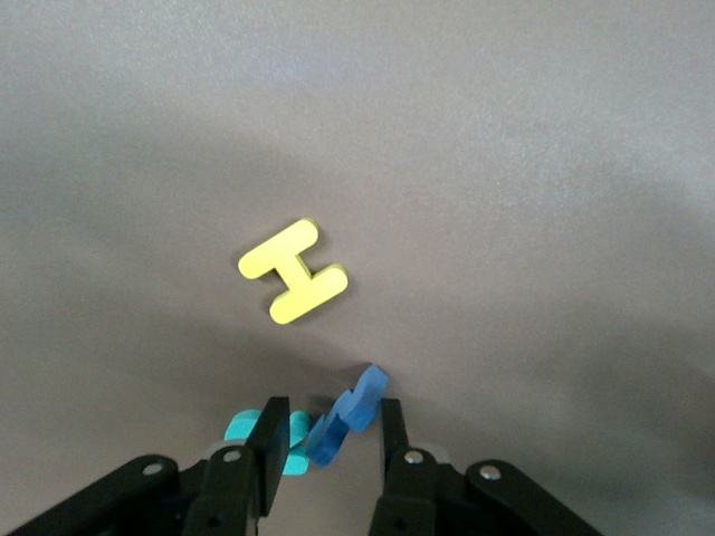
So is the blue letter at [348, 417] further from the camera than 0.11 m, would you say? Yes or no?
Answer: Yes.
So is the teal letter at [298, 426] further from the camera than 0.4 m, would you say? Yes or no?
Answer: No.
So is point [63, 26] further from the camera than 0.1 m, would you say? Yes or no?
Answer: Yes.
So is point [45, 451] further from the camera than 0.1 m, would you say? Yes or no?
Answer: Yes.
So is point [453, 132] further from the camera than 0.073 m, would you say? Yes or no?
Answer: Yes.
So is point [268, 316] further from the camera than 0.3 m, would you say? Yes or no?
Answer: No.
